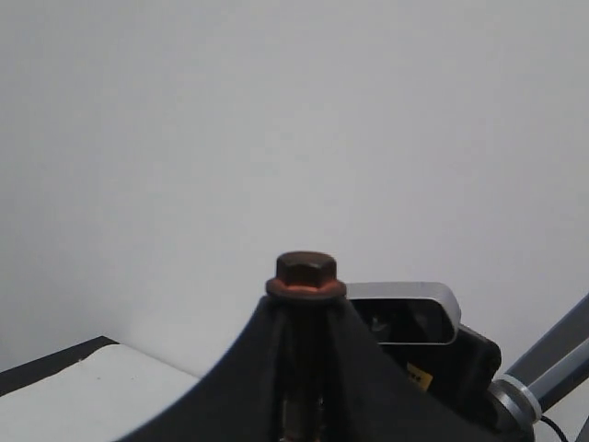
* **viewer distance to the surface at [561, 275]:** 23.1 in
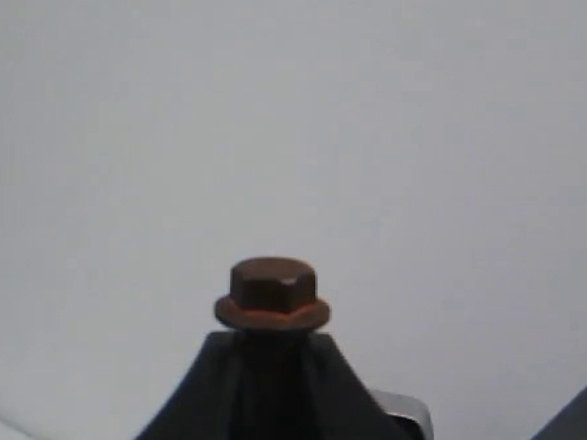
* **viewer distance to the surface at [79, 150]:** 27.1 in
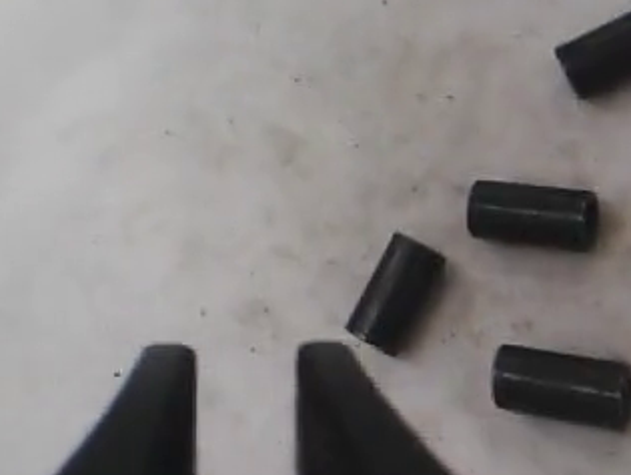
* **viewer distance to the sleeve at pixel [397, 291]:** 11.9 in
